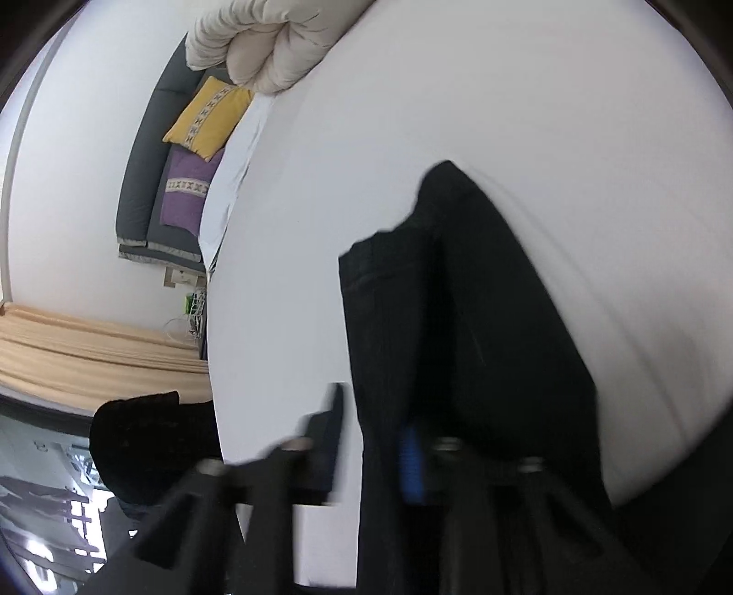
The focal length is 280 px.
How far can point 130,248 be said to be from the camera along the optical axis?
128.0 cm

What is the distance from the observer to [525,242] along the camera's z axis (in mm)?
119

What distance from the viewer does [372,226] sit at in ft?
0.722

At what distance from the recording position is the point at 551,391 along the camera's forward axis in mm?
98

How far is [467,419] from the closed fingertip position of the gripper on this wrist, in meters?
0.049

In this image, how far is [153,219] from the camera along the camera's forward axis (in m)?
1.247

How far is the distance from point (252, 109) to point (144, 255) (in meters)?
1.117

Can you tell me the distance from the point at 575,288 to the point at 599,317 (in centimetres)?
1.7

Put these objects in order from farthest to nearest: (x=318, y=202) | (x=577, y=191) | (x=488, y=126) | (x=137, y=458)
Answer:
(x=137, y=458), (x=318, y=202), (x=488, y=126), (x=577, y=191)

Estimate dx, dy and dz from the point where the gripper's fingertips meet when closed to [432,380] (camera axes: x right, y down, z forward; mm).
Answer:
(33, -4, 8)

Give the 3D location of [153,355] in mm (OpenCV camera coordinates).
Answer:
(-1361, 258, 1473)

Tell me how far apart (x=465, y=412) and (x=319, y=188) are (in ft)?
0.966

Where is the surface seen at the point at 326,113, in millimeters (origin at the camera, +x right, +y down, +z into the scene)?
(-59, -317, 365)

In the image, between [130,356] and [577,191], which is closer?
[577,191]

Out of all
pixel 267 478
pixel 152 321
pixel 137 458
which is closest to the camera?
pixel 267 478

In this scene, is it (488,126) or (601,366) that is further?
(488,126)

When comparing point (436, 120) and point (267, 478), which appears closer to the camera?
point (267, 478)

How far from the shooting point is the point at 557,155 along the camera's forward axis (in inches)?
4.07

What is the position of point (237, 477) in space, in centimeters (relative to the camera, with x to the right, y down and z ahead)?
(-3.5, 4.5, 6.5)

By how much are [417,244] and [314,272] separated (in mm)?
154

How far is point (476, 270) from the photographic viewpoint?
13.5cm

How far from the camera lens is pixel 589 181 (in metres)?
0.090

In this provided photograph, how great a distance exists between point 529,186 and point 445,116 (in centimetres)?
9.9

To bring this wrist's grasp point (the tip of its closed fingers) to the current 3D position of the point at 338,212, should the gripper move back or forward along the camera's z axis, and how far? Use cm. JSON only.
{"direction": "forward", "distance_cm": 14.0}

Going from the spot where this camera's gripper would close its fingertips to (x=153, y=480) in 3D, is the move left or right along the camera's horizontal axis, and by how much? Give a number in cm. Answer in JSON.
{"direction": "left", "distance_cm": 88.1}

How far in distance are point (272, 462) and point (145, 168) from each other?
69.07 inches

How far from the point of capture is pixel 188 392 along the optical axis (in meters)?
1.417
